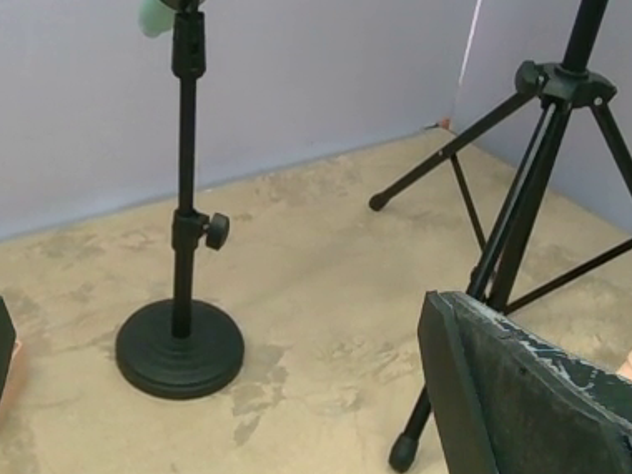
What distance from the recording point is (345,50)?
92.5cm

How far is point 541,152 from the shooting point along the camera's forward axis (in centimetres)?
55.5

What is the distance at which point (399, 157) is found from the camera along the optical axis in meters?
0.985

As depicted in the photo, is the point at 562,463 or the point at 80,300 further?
the point at 80,300

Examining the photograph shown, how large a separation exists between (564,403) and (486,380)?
0.027 metres

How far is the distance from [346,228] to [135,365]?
0.322 metres

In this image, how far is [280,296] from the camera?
0.710m

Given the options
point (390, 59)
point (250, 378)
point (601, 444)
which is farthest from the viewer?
point (390, 59)

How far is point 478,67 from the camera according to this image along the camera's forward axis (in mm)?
1065

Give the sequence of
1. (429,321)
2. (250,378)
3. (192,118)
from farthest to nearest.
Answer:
(250,378) → (192,118) → (429,321)

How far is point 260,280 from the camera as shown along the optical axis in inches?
28.67

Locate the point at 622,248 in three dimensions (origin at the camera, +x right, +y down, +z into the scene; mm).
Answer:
(272, 9, 663)

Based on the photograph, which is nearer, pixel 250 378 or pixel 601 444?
pixel 601 444

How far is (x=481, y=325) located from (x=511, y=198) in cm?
44.9

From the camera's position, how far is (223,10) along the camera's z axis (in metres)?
0.783

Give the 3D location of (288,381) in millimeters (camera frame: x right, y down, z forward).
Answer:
(-25, 122, 620)

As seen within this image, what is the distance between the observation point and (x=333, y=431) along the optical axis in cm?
58.4

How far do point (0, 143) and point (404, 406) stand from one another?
0.469 metres

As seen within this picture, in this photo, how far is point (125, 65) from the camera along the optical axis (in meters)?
0.744

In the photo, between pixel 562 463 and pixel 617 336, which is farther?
pixel 617 336

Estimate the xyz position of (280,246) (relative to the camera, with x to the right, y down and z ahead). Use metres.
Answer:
(-0.040, 0.010, 0.781)

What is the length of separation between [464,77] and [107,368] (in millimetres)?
724

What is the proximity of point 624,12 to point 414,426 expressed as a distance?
0.589 meters
